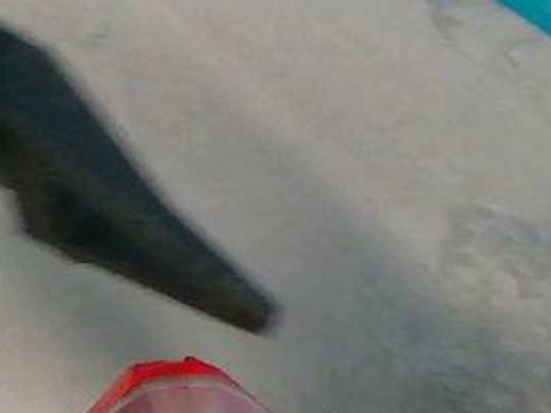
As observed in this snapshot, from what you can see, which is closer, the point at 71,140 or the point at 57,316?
the point at 71,140

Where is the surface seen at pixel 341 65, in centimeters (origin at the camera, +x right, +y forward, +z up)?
(4.4, 56.2, 9.8)

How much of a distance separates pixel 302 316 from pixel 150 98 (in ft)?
0.591

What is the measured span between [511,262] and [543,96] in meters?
0.152

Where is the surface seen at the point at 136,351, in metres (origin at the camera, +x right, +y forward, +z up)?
(-0.072, 0.408, -0.075)

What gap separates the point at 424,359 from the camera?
0.435m

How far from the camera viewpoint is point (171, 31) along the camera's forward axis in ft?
1.829

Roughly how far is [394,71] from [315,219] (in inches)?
5.79

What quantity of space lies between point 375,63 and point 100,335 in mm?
282

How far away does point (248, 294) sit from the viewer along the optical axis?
0.172m

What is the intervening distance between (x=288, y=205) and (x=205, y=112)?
3.43 inches

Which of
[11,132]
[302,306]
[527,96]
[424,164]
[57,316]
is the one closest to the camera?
[11,132]

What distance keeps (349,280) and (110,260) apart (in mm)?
305

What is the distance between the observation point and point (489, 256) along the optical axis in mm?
484

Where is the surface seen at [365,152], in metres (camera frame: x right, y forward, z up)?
(0.056, 0.517, 0.034)

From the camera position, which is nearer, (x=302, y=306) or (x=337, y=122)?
(x=302, y=306)

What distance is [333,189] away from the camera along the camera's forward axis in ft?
1.625

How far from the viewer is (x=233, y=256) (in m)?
0.453

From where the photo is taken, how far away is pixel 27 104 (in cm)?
15.6

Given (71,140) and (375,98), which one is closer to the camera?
(71,140)

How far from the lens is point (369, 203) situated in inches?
19.42

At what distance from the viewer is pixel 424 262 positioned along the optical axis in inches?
18.61

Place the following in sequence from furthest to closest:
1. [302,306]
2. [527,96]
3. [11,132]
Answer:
[527,96]
[302,306]
[11,132]
